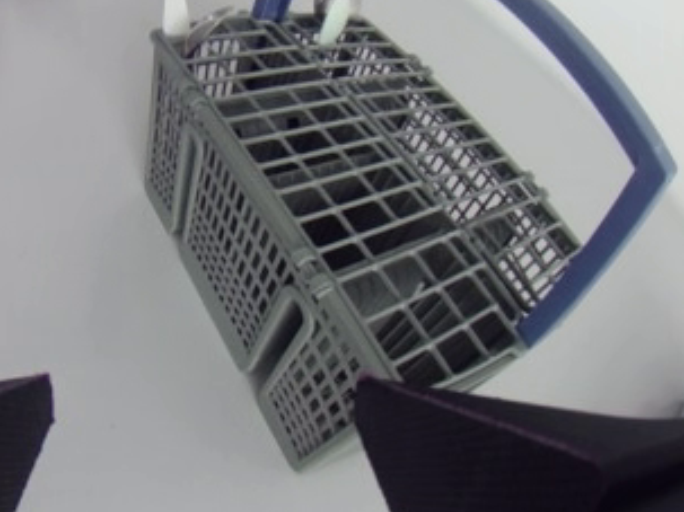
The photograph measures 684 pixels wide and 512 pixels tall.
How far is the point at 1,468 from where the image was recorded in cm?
6.6

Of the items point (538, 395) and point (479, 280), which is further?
point (538, 395)

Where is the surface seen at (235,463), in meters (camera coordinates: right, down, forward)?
(-0.050, 0.105, 0.241)

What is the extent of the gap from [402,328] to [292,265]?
0.046 m

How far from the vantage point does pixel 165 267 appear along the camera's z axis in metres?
0.292

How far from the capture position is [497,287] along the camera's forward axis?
20.2 cm

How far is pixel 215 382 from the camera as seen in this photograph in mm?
263

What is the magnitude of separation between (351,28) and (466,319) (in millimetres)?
196

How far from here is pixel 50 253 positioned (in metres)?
0.269

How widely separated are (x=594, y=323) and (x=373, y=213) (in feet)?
0.977

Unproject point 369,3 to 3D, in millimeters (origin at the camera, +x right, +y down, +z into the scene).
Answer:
(52, -333, 630)

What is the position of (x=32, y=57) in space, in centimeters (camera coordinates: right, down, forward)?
(-26.0, -17.9, 36.4)

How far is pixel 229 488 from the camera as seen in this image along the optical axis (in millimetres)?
232

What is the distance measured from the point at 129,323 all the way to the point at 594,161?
567 mm

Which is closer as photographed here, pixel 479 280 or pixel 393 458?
pixel 393 458

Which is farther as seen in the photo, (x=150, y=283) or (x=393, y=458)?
(x=150, y=283)

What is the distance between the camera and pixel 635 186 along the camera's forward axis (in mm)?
144

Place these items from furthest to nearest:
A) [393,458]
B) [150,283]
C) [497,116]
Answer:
[497,116]
[150,283]
[393,458]

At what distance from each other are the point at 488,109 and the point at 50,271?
0.478 m

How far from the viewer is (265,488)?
239 mm

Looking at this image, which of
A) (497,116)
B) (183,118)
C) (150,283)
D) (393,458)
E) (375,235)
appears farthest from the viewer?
(497,116)

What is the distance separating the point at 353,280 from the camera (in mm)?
185

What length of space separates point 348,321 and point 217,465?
0.394ft
